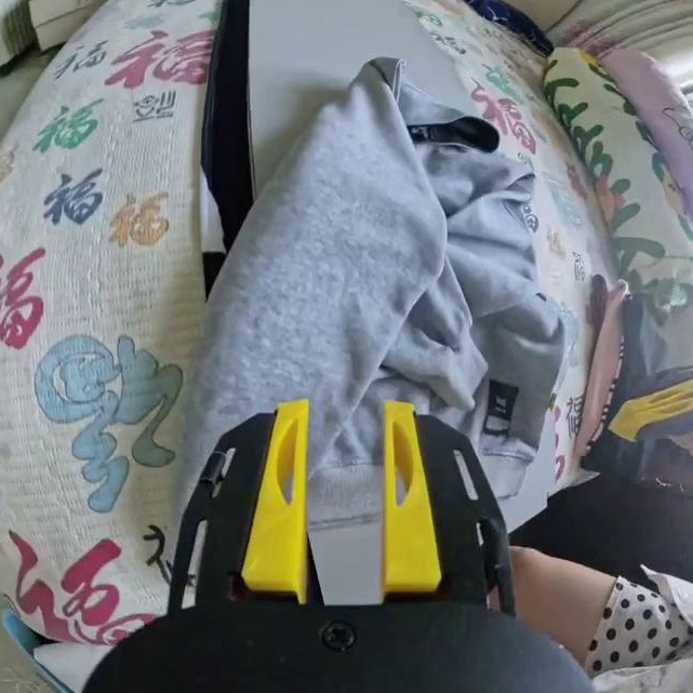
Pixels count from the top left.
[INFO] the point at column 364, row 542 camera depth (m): 0.342
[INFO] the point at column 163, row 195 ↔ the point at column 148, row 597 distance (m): 0.515
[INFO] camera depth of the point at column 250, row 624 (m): 0.039
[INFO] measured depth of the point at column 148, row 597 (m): 0.241
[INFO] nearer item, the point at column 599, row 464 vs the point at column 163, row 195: point at column 163, row 195
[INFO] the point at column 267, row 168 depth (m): 0.376
